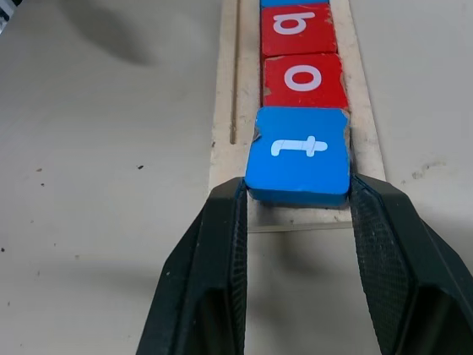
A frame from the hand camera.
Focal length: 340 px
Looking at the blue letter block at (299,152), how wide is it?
Roughly 28 millimeters
